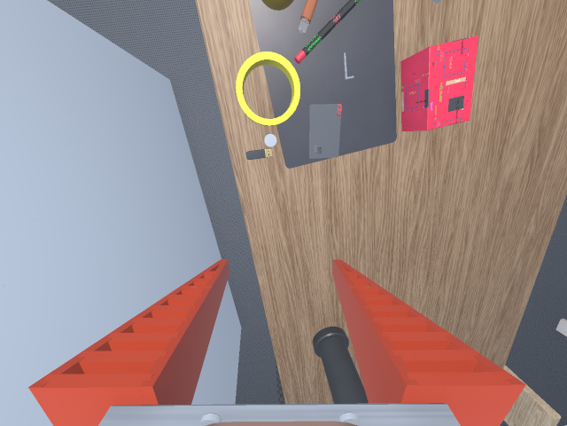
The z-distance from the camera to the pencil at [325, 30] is 301 mm.
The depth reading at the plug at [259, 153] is 349 mm.
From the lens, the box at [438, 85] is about 297 mm away.
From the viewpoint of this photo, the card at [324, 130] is 357 mm away.
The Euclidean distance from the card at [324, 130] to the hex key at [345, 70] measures 92 mm.
